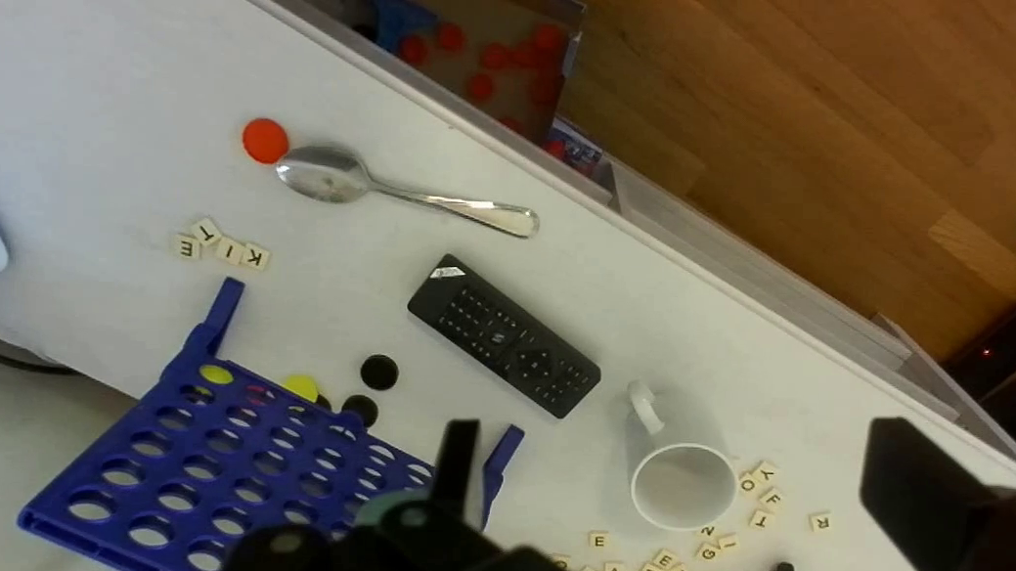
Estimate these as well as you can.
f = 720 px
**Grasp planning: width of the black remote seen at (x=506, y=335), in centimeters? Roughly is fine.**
about 6cm

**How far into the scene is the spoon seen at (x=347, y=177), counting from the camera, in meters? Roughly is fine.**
about 0.53m

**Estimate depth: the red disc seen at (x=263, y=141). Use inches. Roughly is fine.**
about 21in

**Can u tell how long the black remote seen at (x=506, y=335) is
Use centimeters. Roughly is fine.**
about 16cm

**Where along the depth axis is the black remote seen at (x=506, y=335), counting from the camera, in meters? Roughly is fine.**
about 0.57m

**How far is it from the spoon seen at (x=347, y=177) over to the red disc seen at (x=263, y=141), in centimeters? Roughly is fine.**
about 7cm

